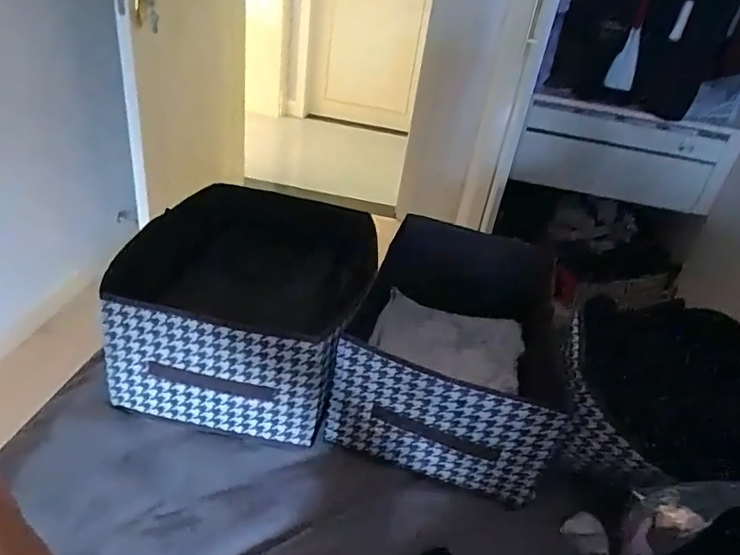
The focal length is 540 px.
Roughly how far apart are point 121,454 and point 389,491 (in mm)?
357

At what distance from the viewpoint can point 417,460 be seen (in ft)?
2.39

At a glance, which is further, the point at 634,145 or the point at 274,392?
the point at 634,145

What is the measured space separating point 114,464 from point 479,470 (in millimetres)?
472

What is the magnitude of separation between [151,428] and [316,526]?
0.28m

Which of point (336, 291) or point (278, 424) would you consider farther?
point (336, 291)

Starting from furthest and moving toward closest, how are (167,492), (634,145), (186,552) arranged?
(634,145)
(167,492)
(186,552)

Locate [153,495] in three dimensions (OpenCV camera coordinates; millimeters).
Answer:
(-264, 265, 658)

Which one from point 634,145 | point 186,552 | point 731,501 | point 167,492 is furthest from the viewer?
point 634,145

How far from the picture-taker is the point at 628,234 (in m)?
2.12

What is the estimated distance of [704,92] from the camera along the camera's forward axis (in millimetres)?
1712

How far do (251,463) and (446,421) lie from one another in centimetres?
26.6

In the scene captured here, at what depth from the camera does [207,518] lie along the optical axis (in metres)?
0.64

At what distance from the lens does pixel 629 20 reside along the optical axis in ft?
5.28

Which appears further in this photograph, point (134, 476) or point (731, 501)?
point (134, 476)

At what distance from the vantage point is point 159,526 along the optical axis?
62.6 cm

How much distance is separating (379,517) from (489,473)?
0.15m

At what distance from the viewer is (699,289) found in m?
1.91

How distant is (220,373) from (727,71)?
5.941ft

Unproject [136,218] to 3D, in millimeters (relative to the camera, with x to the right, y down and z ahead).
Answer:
(-926, -234, 2148)

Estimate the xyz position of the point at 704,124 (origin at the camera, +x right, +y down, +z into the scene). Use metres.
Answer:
(1.103, -0.505, 1.788)

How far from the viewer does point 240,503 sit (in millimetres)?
664

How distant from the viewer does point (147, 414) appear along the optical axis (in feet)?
2.53
